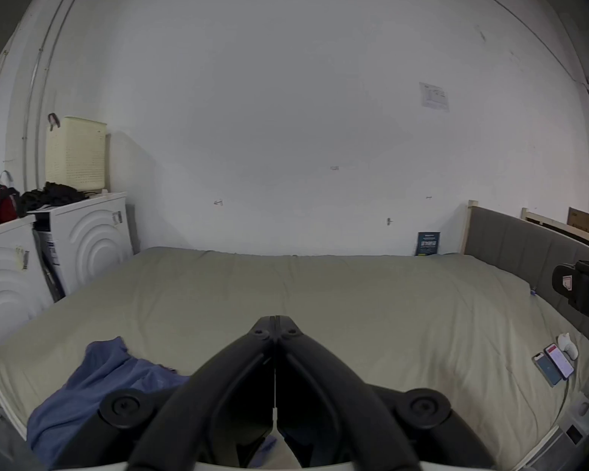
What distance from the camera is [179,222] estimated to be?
3.877 ft

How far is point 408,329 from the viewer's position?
1.819ft

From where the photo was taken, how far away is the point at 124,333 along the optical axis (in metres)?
0.44

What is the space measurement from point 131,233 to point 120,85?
1.08 meters

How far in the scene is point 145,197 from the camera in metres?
1.14

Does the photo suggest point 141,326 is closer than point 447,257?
Yes

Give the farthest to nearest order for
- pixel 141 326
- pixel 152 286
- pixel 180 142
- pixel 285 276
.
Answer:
1. pixel 180 142
2. pixel 285 276
3. pixel 152 286
4. pixel 141 326

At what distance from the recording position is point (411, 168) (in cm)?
110.6

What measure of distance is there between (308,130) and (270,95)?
0.29 meters

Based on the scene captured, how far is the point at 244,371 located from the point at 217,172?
1.19 m

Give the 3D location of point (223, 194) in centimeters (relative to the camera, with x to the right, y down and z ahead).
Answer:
(-39.2, -22.6, 113.9)

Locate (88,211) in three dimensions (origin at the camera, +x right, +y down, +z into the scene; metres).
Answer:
(-1.001, -0.104, 0.717)

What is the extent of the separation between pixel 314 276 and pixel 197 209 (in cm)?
77.1

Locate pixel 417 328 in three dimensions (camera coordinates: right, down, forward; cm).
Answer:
(37.9, 28.5, 55.5)

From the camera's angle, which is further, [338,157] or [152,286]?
[338,157]

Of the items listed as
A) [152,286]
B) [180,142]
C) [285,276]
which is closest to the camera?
[152,286]

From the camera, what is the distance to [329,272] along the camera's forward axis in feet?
3.09

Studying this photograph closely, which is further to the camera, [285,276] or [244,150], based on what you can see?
[244,150]

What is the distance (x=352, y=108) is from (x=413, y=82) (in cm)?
47.8

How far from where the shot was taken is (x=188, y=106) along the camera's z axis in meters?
0.99

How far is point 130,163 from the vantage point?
107.3 centimetres

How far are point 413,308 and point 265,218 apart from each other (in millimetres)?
848

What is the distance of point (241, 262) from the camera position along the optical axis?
1.01m
